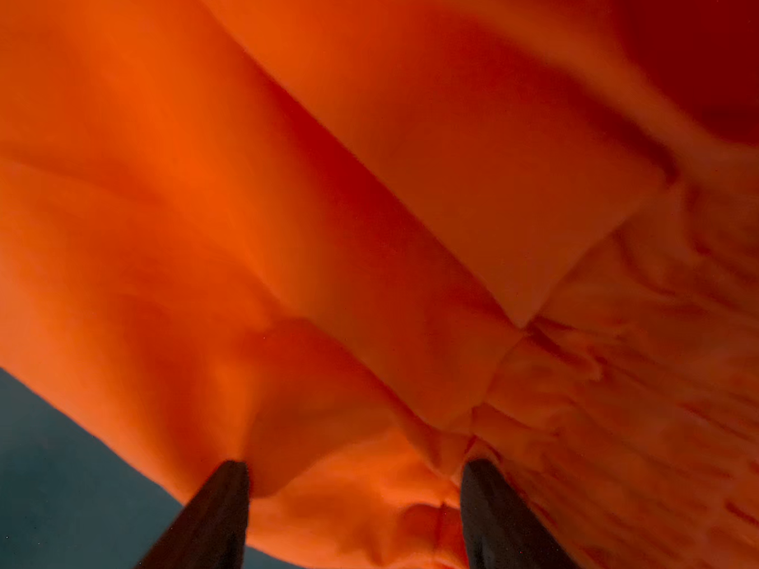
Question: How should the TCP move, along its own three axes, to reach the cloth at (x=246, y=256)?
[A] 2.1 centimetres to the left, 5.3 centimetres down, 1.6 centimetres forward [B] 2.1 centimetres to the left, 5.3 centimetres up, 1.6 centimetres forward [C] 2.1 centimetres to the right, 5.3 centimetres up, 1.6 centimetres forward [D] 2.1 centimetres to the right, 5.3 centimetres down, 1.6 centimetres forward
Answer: [B]

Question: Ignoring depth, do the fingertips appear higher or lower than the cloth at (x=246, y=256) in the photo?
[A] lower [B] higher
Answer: [A]

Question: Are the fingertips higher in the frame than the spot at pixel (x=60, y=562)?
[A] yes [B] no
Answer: [A]

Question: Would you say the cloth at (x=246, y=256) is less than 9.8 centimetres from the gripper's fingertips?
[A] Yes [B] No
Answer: [A]

